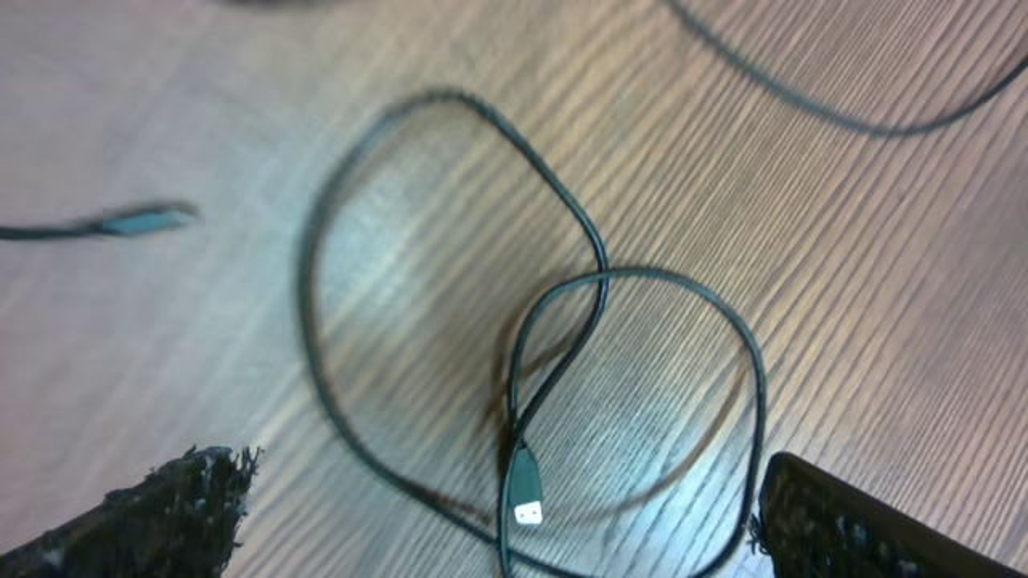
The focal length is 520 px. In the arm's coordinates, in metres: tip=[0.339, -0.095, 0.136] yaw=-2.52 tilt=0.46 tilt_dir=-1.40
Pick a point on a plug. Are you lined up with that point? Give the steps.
Plug: pixel (526, 480)
Going straight down, the gripper lands at: (443, 356)
Error right in the picture ~ 0.039 m
Error up in the picture ~ -0.059 m
Picture right, in the arm's axes = (cos(yaw), sin(yaw)) = (cos(-2.52), sin(-2.52)) = (-0.813, -0.582)
Picture up, in the arm's axes = (-sin(yaw), cos(yaw)) = (0.582, -0.813)
Move = error right * picture right + error up * picture up = 0.039 * (-0.813, -0.582) + (-0.059) * (0.582, -0.813) = (-0.066, 0.025) m
Goal = tip + move = (0.339, -0.095) + (-0.066, 0.025) = (0.273, -0.070) m
Length of the move = sqrt((-0.066)**2 + 0.025**2) = 0.071 m
Lined up (within 0.02 m)? 0.071 >= 0.02, so no
